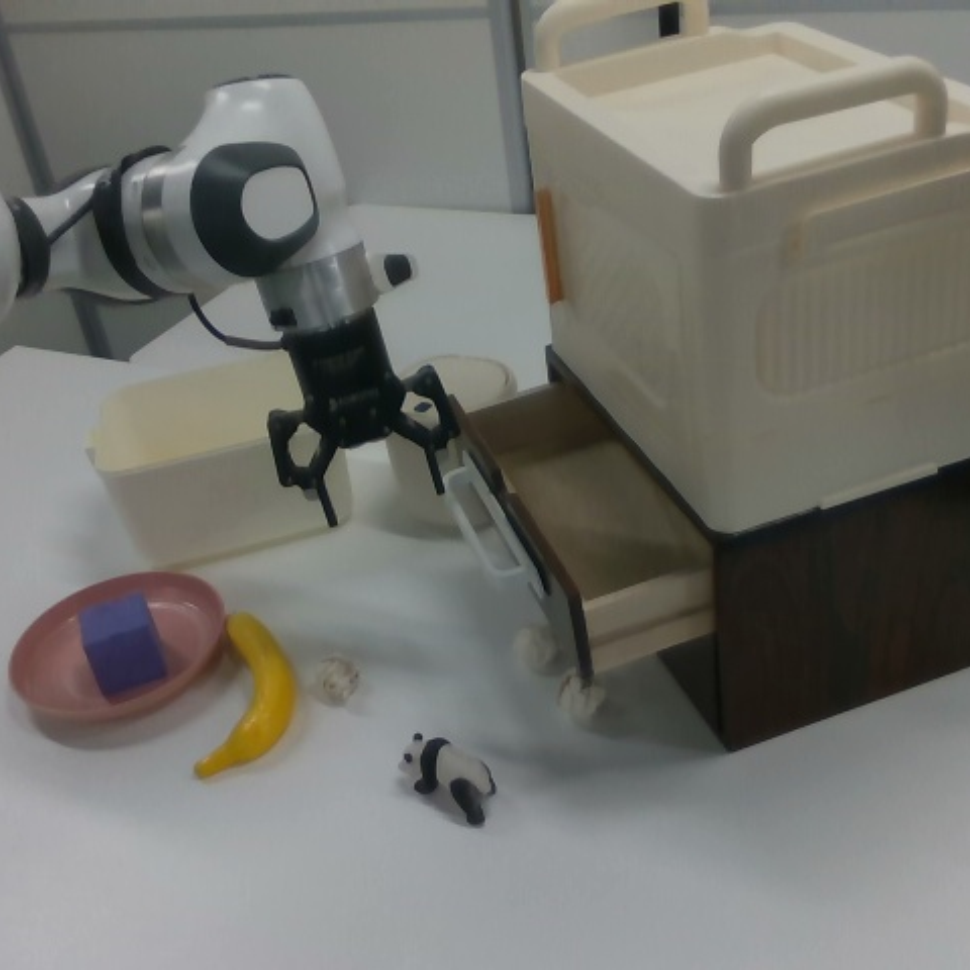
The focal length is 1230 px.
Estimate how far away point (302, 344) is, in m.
0.93
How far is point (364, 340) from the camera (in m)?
0.94
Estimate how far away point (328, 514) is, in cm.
100.0
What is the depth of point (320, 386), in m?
0.94
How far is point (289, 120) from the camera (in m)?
0.87
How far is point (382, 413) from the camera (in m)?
0.97
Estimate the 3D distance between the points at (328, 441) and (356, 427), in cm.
2.5
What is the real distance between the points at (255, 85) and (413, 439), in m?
0.29
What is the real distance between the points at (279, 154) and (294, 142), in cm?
3.2
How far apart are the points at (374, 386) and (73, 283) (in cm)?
23.8
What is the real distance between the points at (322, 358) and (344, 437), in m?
0.08
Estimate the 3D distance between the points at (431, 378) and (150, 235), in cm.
25.1
